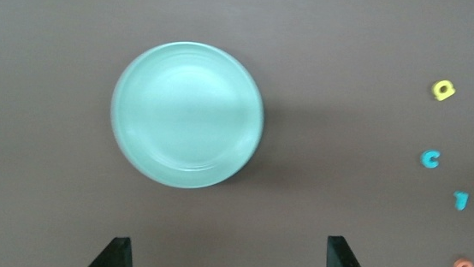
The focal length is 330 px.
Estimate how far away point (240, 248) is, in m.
0.503
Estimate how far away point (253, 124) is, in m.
0.451
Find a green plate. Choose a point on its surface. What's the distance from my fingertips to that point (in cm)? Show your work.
Where the fingertips would meet: pixel (230, 243), depth ≈ 16.4 cm
Green plate: pixel (188, 106), depth ≈ 45.8 cm
Forward = object depth − fingertip depth = 45.8 − 16.4 = 29.4 cm
Right of the fingertips ≈ -7.5 cm
Down from the fingertips ≈ -7.9 cm
Total distance = √(forward² + right² + down²) = √(29.4² + (-7.5)² + (-7.9)²) = 31.4 cm
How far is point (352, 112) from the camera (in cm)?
46.5
